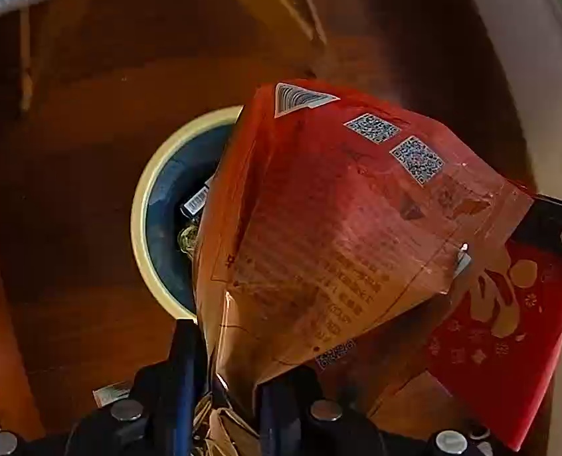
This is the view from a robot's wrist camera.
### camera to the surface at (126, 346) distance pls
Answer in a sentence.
The camera is separated from the surface at (126, 346) by 595 millimetres.

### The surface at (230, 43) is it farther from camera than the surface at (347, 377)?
Yes

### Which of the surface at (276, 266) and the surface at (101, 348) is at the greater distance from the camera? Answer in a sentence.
Given the surface at (276, 266) and the surface at (101, 348), the farther one from the lens is the surface at (101, 348).

